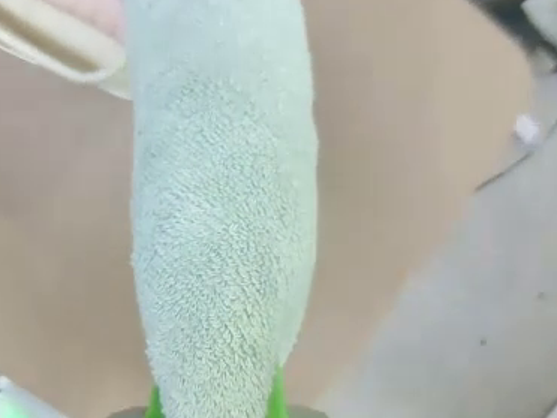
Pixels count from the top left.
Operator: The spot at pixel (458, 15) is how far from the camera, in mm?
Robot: Roughly 510 millimetres from the viewpoint.
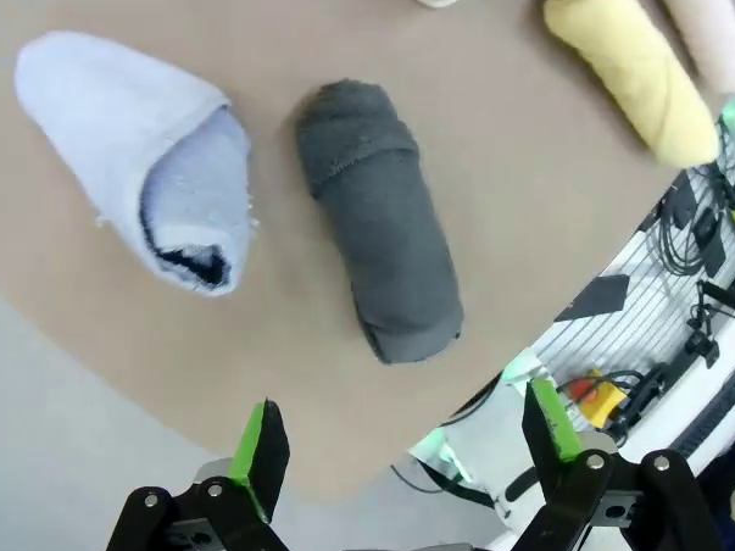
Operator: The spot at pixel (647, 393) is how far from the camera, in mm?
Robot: Roughly 690 millimetres from the viewpoint.
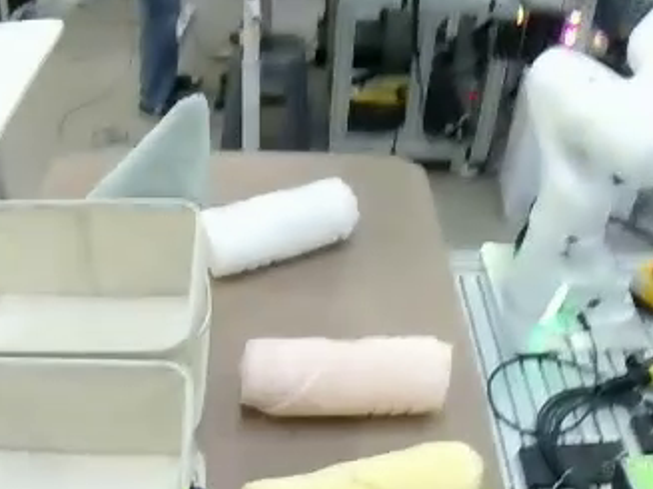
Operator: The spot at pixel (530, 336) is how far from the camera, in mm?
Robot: Roughly 1066 millimetres from the viewpoint.
